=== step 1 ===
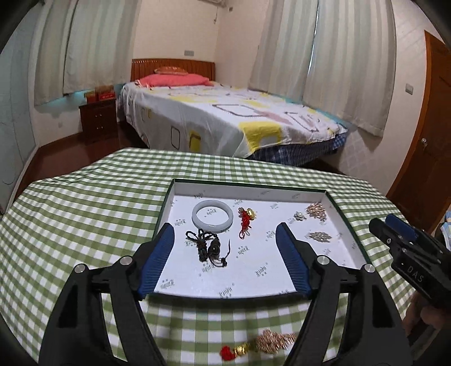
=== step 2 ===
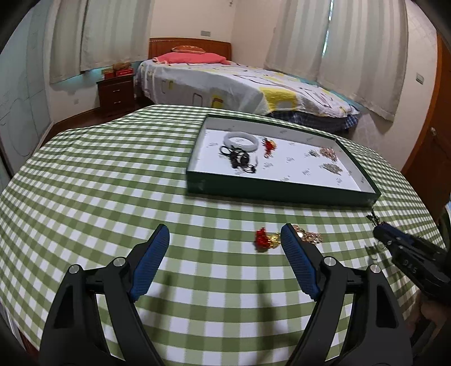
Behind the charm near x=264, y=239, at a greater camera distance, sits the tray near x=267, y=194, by 50 mm.
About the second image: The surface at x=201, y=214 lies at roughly 196 mm from the camera.
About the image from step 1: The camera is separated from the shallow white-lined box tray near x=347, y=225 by 263 mm.
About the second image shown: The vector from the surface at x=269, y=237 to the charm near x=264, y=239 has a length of 12 mm.
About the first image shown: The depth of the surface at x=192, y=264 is 211 mm.
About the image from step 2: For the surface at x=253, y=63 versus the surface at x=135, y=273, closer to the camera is the surface at x=135, y=273.
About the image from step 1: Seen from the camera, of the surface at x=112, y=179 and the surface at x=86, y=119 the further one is the surface at x=86, y=119.
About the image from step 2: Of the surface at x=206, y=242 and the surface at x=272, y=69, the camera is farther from the surface at x=272, y=69.
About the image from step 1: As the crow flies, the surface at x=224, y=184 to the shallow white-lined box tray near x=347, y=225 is 251 mm.
